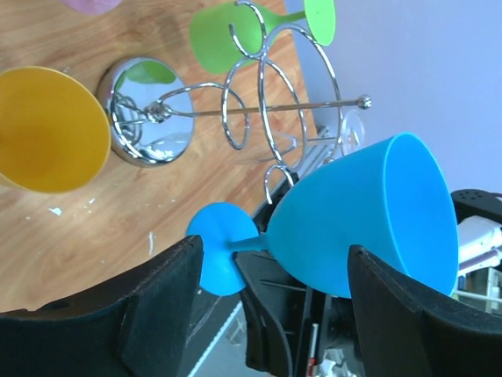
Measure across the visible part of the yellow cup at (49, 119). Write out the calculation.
True size ≈ 8.2 cm
Edge pixels: (49, 68), (49, 192)
Size in pixels = 192 - 68 = 124 px
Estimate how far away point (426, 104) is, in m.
0.777
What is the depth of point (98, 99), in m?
0.412
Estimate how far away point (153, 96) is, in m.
0.459
